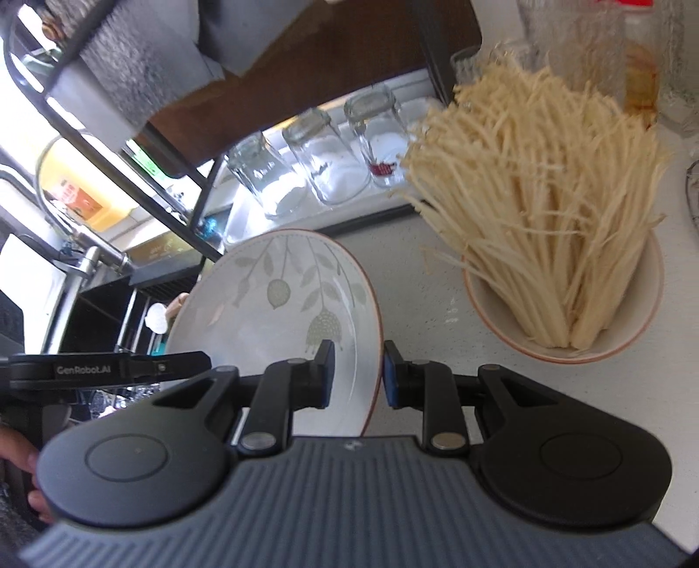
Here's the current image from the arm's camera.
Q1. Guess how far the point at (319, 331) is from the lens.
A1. Around 174 millimetres

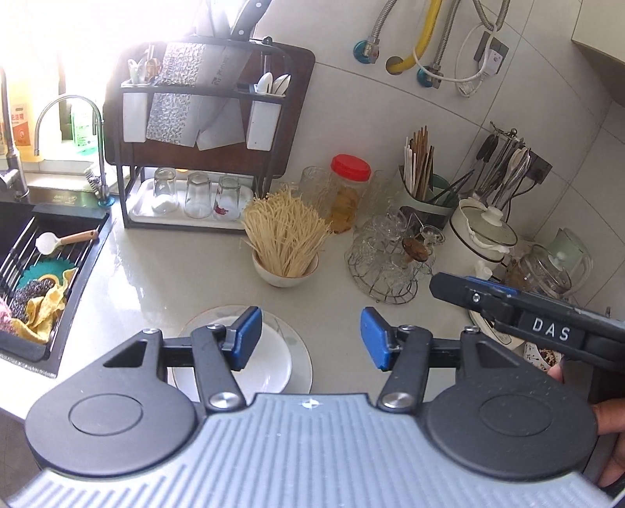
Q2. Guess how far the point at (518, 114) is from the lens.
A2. Around 629 millimetres

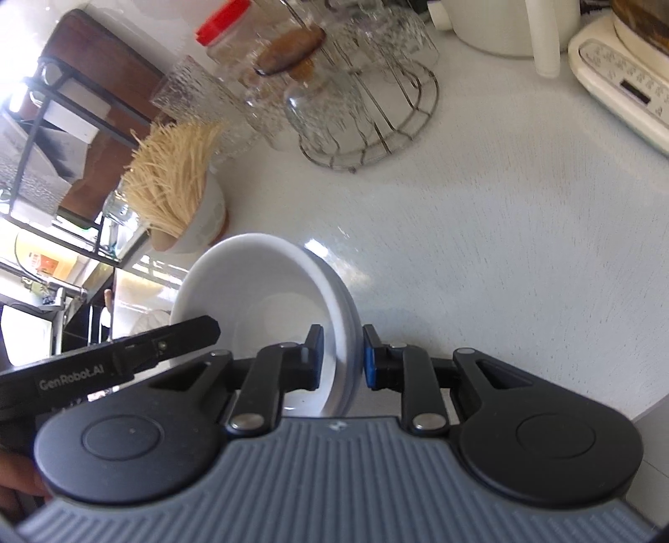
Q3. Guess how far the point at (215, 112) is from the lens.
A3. Around 339 millimetres

